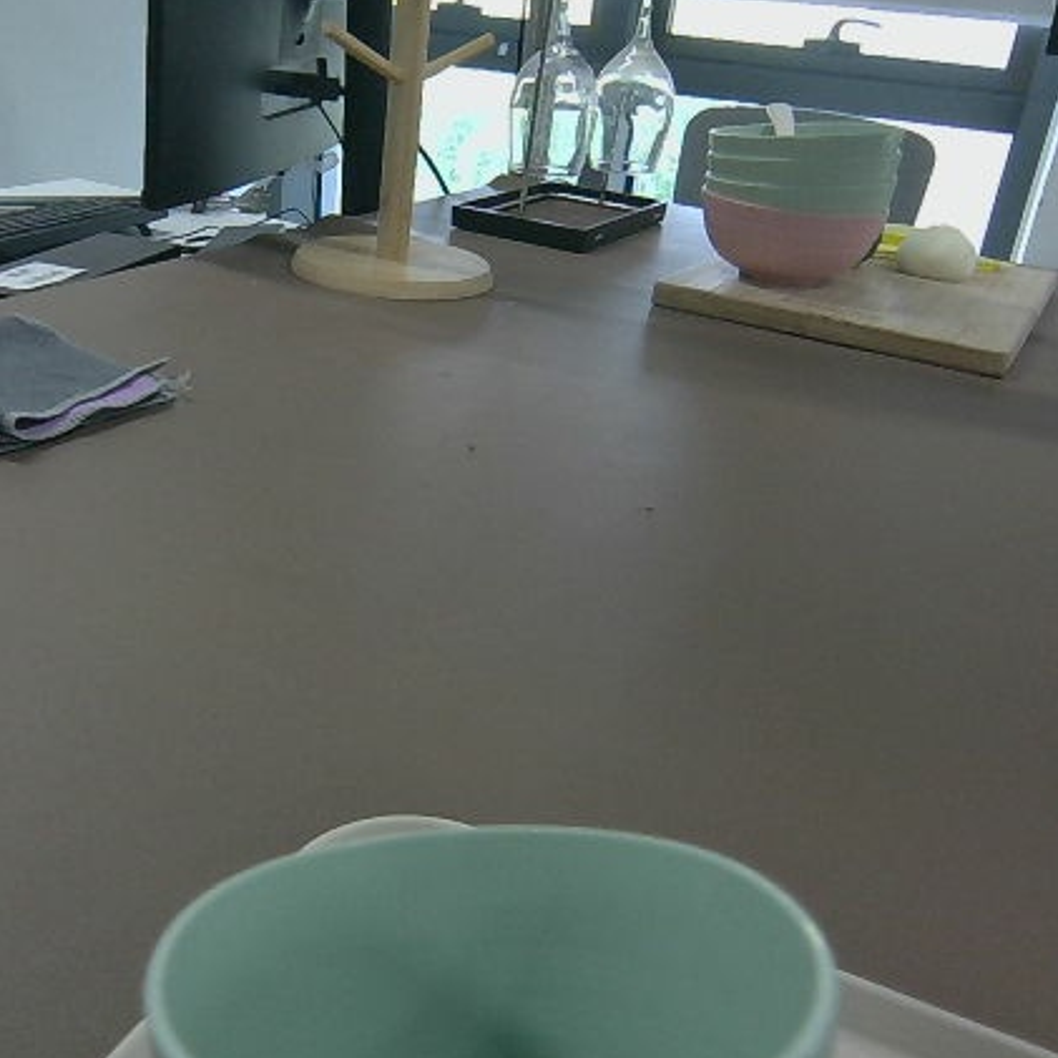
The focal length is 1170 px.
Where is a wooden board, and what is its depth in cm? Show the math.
Pixel: (968, 322)
Endpoints: (706, 314), (1036, 321)
Size in pixels = √((1036 − 706)² + (321 − 314)²) = 330 px
Real size ≈ 23.1 cm
Distance from the camera = focal length × real size ÷ size in pixels = 1170 × 23.1 ÷ 330 = 81.9 cm
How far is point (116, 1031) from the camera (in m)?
0.245
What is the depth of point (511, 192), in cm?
111.8
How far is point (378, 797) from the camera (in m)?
0.321
